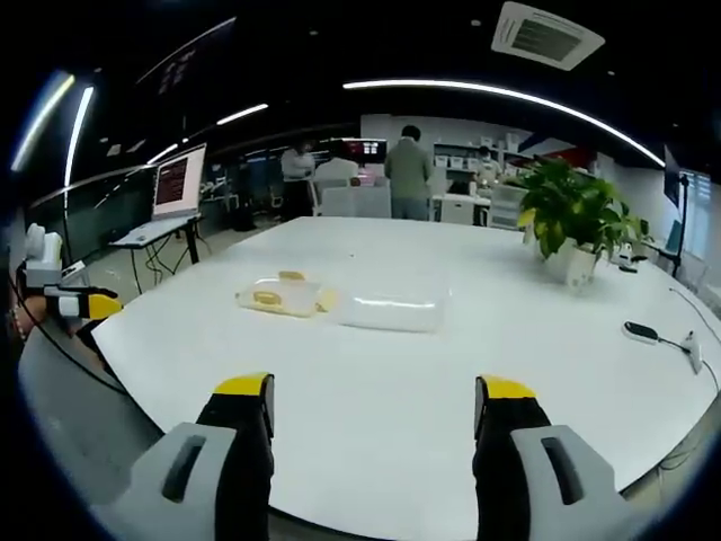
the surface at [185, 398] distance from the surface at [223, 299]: 10.5 inches
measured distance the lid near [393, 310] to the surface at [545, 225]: 16.9 inches
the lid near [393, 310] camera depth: 15.8 inches
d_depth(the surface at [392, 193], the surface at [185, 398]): 94.7 inches
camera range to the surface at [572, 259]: 16.5 inches
